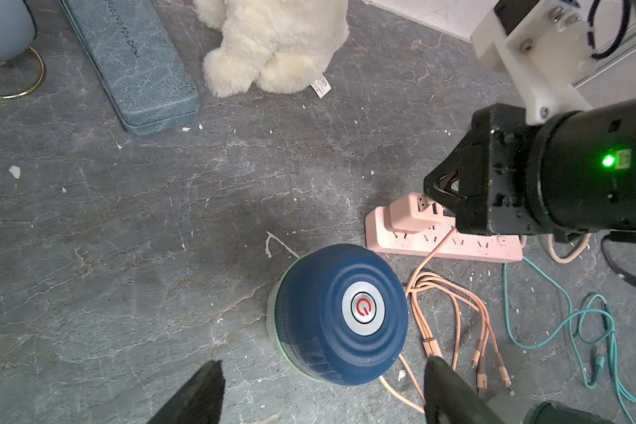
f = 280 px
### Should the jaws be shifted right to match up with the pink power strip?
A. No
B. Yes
B.

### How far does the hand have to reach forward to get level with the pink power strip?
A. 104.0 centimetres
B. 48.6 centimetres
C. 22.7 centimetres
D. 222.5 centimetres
C.

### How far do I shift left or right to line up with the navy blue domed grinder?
Right by 0.8 centimetres.

